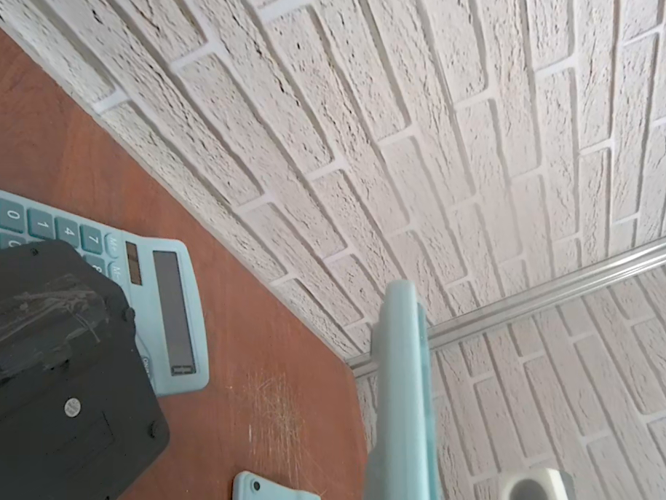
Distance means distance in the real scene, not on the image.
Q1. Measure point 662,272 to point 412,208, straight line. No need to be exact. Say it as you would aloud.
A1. nineteen inches

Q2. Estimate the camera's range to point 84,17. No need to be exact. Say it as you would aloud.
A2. seventeen inches

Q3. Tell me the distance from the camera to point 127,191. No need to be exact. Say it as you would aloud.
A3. eighteen inches

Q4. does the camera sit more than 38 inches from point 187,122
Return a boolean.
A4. false

